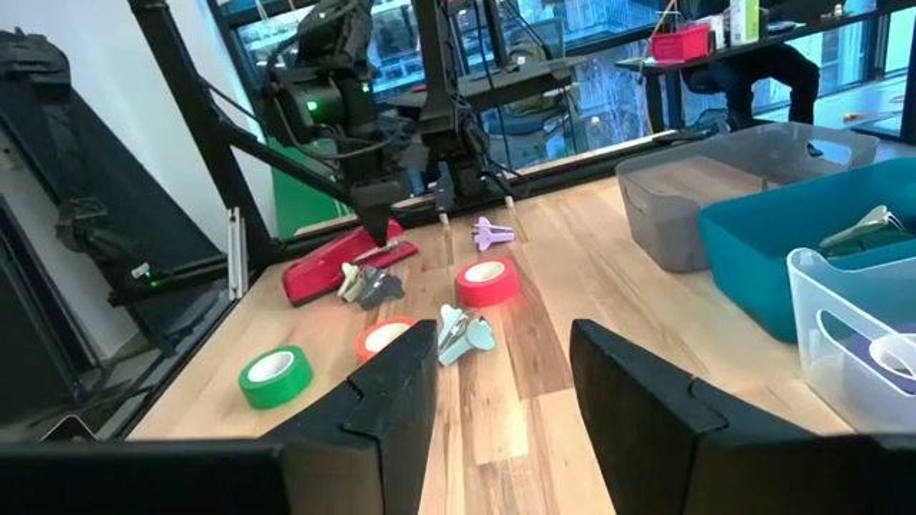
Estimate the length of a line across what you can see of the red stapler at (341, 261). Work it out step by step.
Physical size: about 19.1 cm
Edges: (284, 287), (402, 234)
Apparent size = sqrt((402 - 284)^2 + (287 - 234)^2) = 129 px
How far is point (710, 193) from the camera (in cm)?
53.4
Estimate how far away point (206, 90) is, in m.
0.68
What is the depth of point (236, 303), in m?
0.66
